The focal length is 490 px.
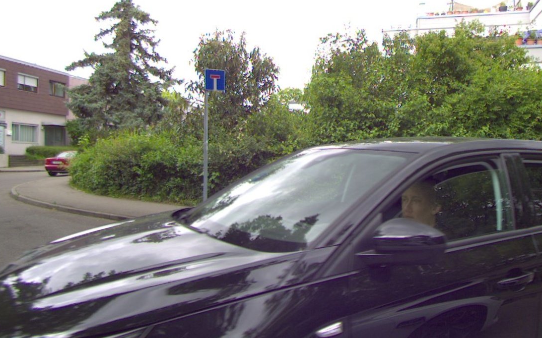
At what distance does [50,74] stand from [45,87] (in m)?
2.33

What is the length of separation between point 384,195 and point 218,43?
442 inches

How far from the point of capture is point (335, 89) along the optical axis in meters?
10.8

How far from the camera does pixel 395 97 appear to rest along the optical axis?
1130 cm

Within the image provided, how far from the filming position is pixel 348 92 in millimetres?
10836

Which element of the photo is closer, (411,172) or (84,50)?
(411,172)

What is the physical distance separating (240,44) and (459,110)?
6.38 metres

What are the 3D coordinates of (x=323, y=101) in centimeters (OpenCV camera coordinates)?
(120, -147, 1100)

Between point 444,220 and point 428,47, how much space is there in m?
8.94

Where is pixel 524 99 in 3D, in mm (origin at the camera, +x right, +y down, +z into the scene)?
(5519, -1447, 10263)

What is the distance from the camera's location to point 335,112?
1079 cm

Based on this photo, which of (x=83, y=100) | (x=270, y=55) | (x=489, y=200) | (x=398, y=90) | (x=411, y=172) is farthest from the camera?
(x=83, y=100)

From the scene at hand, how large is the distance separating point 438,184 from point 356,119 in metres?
8.51

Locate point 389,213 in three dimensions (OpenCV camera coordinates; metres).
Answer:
(0.95, 0.34, 3.82)

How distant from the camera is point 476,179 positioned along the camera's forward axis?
8.14 feet

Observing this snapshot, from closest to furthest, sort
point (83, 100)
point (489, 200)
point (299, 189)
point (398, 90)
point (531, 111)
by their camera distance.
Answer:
1. point (489, 200)
2. point (299, 189)
3. point (531, 111)
4. point (398, 90)
5. point (83, 100)

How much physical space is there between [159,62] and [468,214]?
21723 millimetres

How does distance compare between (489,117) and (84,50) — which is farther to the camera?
(84,50)

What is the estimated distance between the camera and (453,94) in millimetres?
10582

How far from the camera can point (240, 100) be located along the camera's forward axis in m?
16.0

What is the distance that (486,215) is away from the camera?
280 centimetres

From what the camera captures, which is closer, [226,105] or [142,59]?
[226,105]

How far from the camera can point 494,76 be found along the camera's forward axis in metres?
10.4
